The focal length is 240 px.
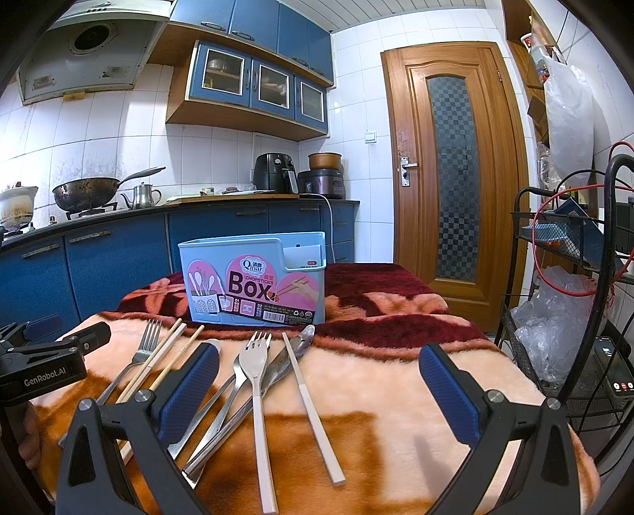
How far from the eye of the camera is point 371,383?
7.12 inches

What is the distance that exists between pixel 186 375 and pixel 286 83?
169.8 centimetres

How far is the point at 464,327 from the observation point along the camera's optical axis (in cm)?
25.1

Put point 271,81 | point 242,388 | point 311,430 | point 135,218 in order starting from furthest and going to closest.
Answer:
point 271,81 > point 135,218 > point 242,388 > point 311,430

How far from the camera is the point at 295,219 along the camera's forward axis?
47.04 inches

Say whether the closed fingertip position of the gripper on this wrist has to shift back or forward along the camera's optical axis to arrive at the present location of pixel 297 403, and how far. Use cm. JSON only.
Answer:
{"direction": "forward", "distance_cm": 3.4}

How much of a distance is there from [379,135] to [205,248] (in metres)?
1.537

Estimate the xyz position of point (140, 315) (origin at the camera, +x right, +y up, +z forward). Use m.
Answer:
(-0.270, -0.062, 0.296)

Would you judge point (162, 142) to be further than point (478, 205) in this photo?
No

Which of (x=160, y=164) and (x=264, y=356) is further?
(x=160, y=164)

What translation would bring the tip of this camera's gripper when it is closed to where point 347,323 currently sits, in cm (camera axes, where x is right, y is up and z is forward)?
(3.4, -2.1, 15.1)

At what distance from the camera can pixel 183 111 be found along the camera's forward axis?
888 mm

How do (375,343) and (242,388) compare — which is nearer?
(242,388)

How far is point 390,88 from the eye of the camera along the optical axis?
1176 mm

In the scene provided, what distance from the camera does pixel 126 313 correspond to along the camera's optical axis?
1.003 feet

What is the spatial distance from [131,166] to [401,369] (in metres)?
1.396

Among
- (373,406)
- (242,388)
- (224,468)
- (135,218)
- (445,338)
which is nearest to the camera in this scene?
(224,468)

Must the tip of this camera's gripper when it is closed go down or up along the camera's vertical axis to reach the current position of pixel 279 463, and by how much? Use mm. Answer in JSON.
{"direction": "down", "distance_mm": 73}

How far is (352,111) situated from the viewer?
1.450m

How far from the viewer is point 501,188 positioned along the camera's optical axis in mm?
1010

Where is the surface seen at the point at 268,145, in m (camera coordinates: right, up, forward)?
(-0.355, 0.936, 1.564)

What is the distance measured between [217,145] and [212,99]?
407 millimetres

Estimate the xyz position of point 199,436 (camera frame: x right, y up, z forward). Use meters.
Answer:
(-0.079, -0.108, 0.122)

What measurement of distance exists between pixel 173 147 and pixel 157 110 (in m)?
0.266

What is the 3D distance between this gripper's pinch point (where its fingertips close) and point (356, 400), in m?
0.072

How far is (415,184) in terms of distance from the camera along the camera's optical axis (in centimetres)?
127.4

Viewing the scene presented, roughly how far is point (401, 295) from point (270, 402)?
272 millimetres
